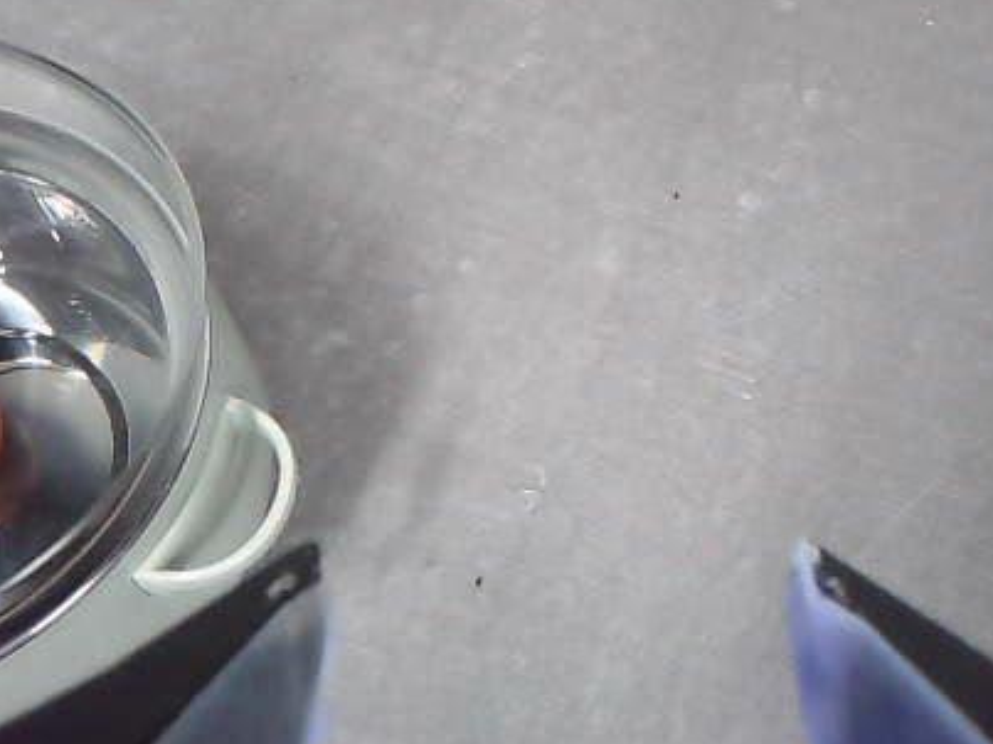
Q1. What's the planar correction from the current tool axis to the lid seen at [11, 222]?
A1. left: 22.1 cm; down: 4.0 cm

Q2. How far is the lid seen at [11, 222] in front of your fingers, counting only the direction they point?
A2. 32.2 cm

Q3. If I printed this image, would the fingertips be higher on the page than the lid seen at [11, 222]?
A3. no

